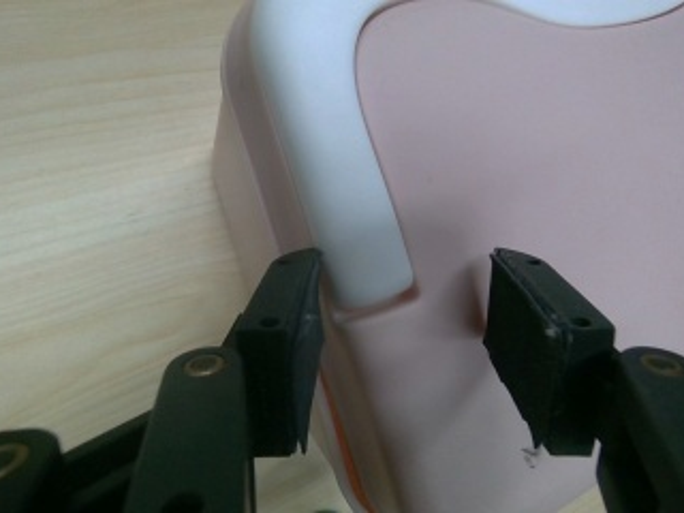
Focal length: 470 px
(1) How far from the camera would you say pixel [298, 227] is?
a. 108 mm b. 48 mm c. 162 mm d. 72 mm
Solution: a
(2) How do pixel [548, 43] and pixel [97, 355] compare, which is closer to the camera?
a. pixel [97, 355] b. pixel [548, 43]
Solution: b
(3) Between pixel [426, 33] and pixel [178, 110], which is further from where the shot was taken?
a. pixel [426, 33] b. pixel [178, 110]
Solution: b
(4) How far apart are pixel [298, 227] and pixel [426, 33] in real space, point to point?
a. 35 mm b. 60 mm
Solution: b
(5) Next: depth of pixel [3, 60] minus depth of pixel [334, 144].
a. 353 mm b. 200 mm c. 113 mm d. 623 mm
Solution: c
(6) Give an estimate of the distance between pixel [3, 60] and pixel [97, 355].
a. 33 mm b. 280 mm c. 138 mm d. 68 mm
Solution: c
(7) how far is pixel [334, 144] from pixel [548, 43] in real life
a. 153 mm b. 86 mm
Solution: b
